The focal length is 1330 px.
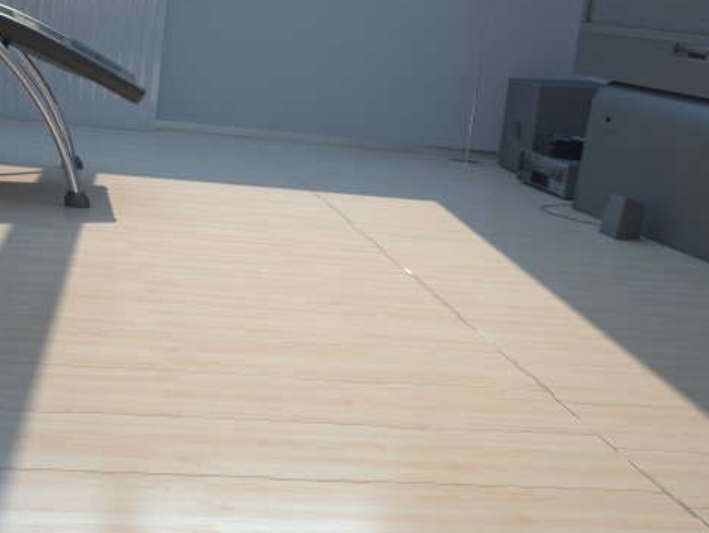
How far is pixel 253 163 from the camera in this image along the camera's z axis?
5.22 metres

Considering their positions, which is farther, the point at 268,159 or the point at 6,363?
the point at 268,159

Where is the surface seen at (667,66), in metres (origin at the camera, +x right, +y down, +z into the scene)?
(1.06, -0.68, 4.52)

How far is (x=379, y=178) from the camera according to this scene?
5.22 metres

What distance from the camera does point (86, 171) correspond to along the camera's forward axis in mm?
4501

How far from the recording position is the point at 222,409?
7.05 ft

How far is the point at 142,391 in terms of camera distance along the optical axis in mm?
2191

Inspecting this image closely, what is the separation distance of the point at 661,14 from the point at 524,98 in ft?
4.39

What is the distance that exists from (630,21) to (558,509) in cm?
322

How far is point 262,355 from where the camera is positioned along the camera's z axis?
2494mm

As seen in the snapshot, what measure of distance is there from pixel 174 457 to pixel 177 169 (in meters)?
2.99

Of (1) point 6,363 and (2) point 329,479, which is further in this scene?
(1) point 6,363

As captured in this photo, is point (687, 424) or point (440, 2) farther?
point (440, 2)

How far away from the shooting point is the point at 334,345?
8.64 ft

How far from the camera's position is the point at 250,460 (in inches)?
76.1

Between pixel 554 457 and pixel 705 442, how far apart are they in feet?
1.10

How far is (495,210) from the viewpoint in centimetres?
475

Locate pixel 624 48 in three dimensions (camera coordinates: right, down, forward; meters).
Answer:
(0.97, -0.78, 4.79)

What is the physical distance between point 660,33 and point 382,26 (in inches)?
73.3

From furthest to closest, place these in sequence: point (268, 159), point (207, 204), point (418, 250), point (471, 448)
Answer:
point (268, 159) → point (207, 204) → point (418, 250) → point (471, 448)

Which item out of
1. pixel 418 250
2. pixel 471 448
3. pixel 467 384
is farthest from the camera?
pixel 418 250

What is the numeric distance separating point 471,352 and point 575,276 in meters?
1.04

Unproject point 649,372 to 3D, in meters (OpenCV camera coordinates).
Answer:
(0.60, 0.22, 2.73)
